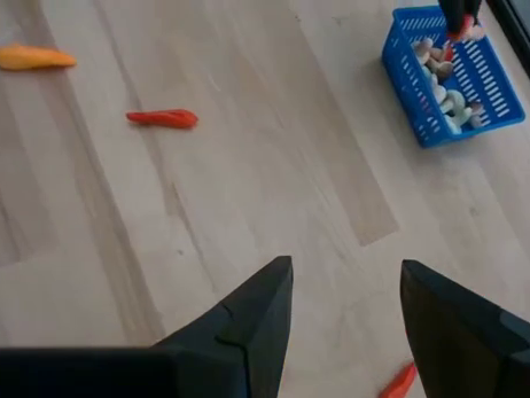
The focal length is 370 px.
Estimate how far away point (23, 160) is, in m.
0.287
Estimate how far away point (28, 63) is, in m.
0.299
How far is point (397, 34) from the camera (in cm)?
38.7
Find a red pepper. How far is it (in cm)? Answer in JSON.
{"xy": [177, 118], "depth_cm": 32.8}
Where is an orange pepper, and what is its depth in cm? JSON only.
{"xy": [16, 56], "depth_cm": 29.4}
